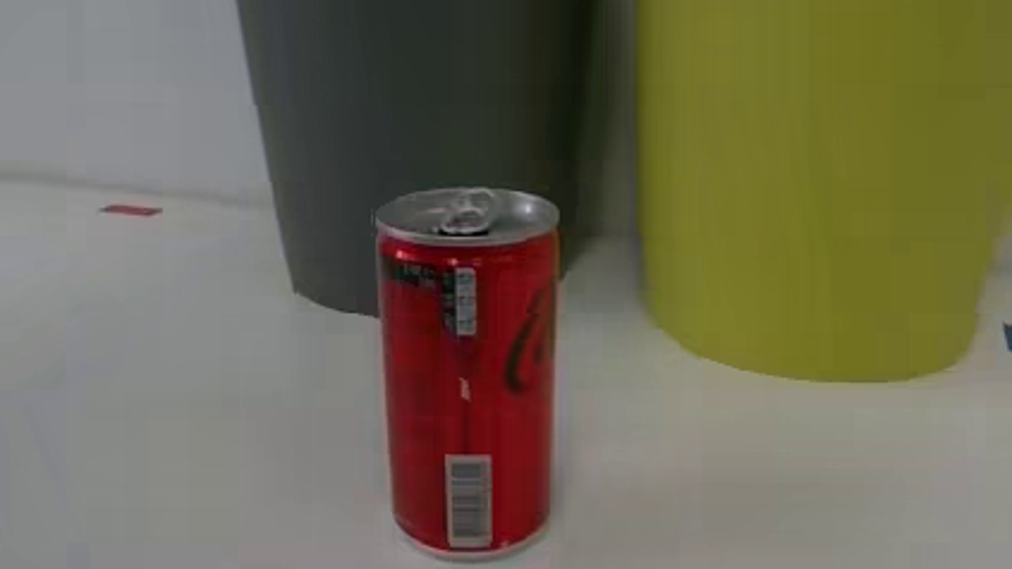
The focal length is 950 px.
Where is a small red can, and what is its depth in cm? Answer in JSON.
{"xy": [465, 302], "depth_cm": 24.9}
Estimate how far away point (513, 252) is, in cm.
24.6
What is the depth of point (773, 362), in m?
0.41
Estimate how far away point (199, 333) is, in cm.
46.2
